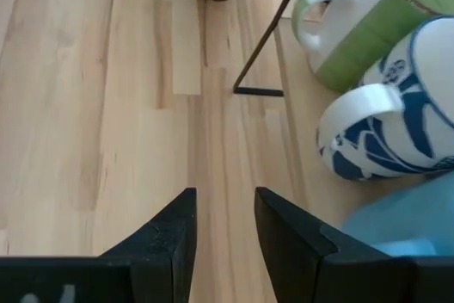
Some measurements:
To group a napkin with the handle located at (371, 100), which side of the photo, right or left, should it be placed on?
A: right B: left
A
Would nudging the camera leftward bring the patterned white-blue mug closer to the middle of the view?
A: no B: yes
A
